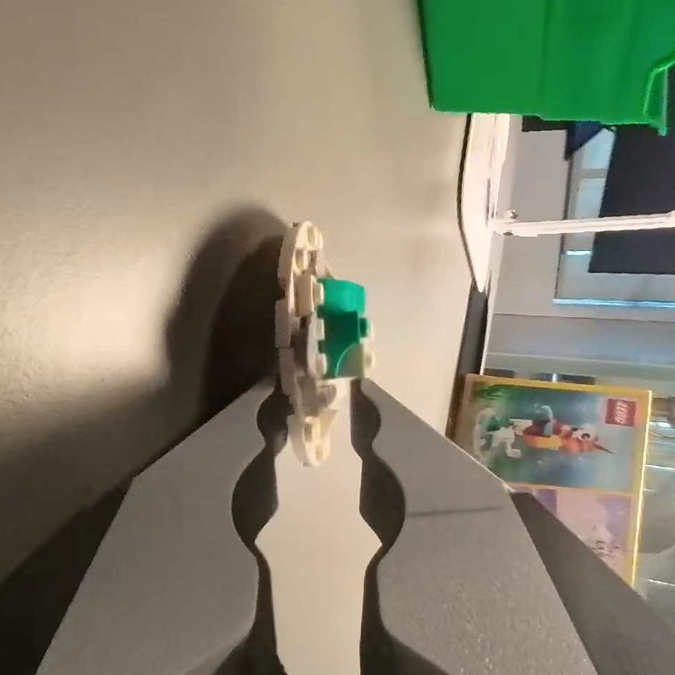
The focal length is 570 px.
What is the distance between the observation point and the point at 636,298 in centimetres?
482.3

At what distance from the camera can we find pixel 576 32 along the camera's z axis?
25.1 centimetres

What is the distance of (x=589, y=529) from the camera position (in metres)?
0.412

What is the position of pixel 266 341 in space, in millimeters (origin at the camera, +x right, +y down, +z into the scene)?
(-19, 3, 152)

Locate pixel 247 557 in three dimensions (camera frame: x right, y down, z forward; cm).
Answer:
(-1.3, 3.3, 7.8)

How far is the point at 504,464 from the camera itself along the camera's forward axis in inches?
17.64

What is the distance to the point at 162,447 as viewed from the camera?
0.363ft

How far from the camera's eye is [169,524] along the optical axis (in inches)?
3.32

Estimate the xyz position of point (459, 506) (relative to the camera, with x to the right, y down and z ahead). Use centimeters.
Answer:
(2.0, 2.8, 8.9)

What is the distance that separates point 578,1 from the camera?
0.242 meters

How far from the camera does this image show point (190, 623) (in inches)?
2.64

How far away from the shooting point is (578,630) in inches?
2.65
